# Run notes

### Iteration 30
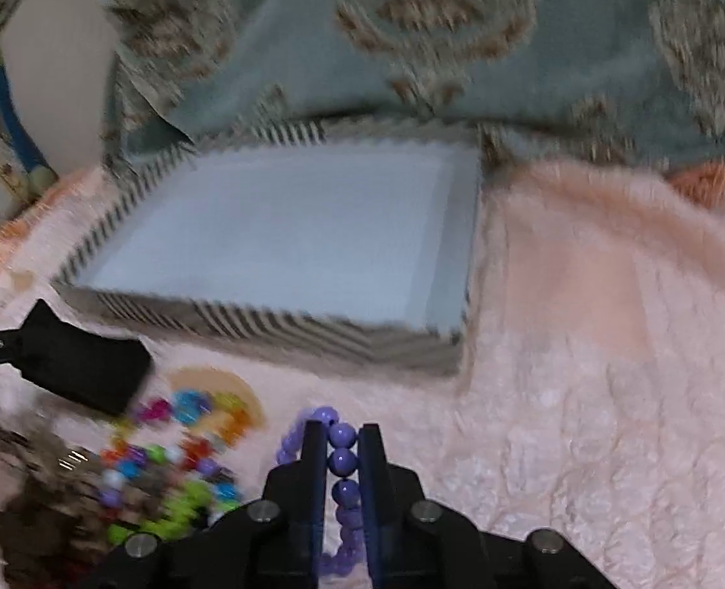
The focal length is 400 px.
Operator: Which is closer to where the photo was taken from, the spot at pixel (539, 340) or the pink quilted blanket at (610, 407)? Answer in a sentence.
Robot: The pink quilted blanket at (610, 407) is the nearer one.
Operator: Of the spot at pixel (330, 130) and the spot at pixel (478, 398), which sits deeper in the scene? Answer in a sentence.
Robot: My answer is the spot at pixel (330, 130).
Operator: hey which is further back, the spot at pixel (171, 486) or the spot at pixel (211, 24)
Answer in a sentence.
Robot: The spot at pixel (211, 24) is farther.
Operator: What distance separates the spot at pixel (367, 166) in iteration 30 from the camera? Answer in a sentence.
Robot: I'd estimate 34.6 cm.

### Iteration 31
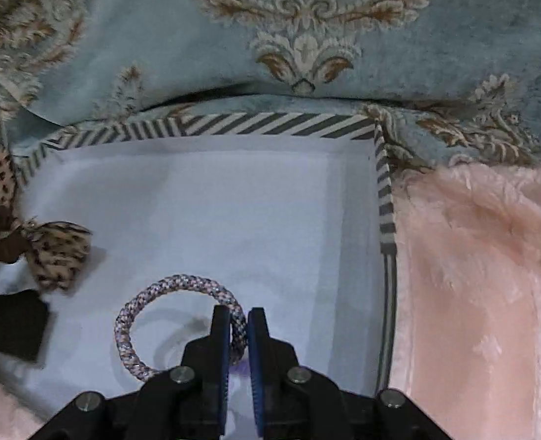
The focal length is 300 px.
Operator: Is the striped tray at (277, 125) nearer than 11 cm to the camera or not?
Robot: no
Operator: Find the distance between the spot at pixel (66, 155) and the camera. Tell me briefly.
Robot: Close to 26.3 cm.
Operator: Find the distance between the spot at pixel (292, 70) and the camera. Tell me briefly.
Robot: Close to 21.1 cm.
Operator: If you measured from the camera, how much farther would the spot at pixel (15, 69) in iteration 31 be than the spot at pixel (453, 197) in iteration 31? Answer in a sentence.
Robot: I'd say 3.4 cm.

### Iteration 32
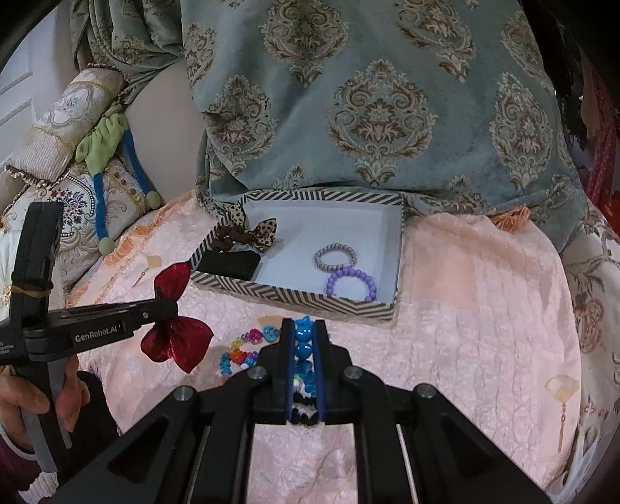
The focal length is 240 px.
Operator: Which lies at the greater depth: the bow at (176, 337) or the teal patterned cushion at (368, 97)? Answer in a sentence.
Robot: The teal patterned cushion, it's more distant.
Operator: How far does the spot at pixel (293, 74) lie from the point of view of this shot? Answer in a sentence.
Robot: The camera is 37.1 cm from the spot at pixel (293, 74).
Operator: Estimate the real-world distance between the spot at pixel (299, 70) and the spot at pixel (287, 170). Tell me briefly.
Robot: Just about 22.9 cm.

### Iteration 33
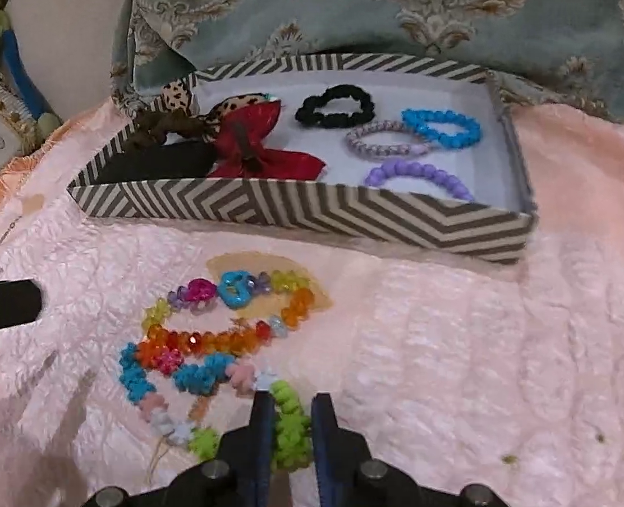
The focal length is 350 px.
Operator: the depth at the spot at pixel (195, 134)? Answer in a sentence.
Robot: Its depth is about 28.3 cm.
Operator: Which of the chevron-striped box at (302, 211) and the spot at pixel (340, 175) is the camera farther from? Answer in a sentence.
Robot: It would be the spot at pixel (340, 175).
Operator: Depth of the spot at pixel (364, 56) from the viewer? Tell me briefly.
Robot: Roughly 30.7 cm from the viewpoint.
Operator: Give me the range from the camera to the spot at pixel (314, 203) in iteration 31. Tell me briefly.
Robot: About 19.7 cm.

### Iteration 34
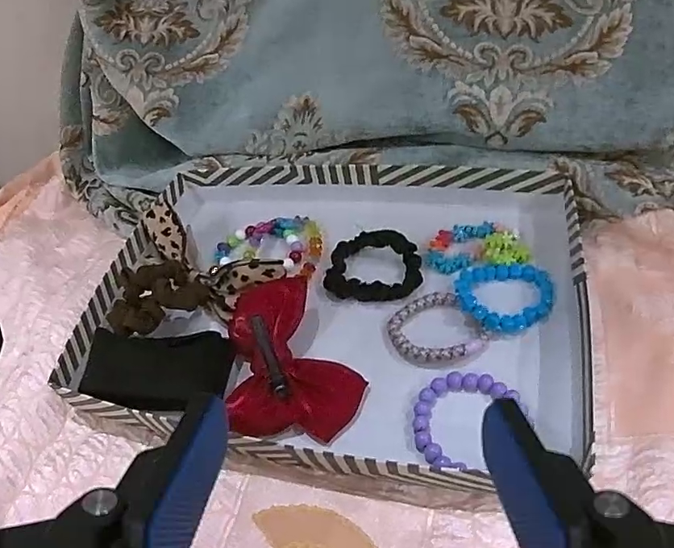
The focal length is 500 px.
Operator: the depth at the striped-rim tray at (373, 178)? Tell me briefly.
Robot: 38.0 cm or so.
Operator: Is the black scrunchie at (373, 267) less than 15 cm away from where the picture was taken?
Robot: no
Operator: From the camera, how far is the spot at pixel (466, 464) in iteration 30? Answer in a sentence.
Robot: The depth is 15.9 cm.
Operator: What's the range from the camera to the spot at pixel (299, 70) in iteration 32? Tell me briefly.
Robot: 36.9 cm.
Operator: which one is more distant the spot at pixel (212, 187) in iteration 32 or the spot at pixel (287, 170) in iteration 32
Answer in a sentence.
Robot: The spot at pixel (212, 187) in iteration 32 is more distant.
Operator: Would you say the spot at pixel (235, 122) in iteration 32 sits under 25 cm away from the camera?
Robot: no
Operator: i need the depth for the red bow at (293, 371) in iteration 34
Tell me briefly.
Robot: Roughly 28.3 cm.
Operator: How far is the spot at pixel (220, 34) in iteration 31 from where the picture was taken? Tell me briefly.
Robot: Maybe 20.6 cm.
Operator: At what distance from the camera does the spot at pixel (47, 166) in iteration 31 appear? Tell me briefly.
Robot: Somewhere near 25.8 cm.
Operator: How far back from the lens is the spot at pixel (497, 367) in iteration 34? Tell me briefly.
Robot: Depth: 27.6 cm.
